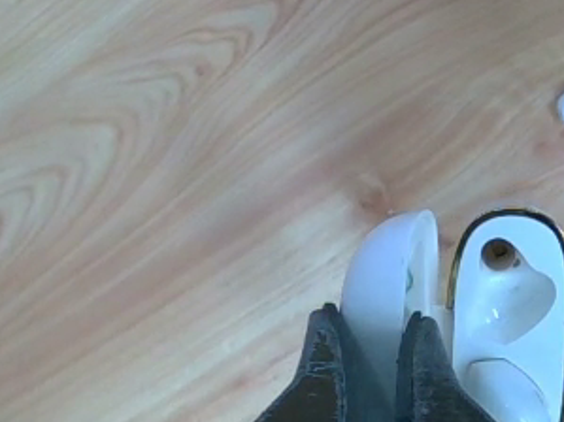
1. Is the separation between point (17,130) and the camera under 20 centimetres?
No
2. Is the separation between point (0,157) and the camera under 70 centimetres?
Yes
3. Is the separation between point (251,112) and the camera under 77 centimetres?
Yes
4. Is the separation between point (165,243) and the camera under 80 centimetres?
Yes
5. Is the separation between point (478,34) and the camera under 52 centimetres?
Yes
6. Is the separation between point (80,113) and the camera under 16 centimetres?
No
